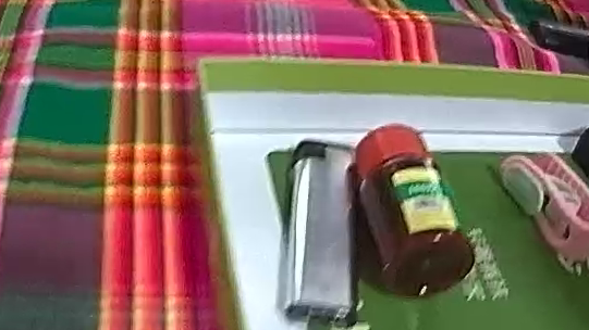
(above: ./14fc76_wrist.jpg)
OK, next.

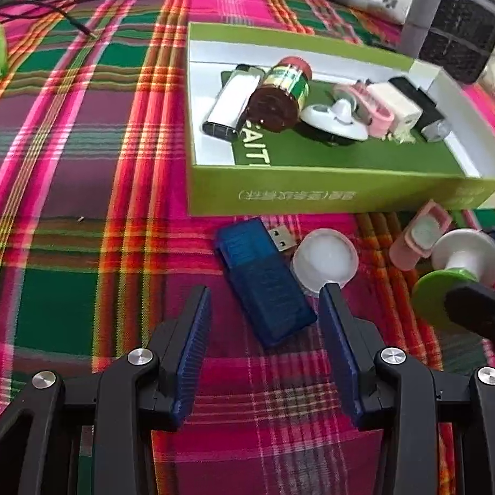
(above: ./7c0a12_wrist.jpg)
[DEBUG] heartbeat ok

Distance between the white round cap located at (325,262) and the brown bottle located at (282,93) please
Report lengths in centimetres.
approximately 10 cm
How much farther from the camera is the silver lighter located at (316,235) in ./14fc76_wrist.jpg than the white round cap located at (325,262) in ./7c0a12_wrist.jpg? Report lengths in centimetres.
8 cm
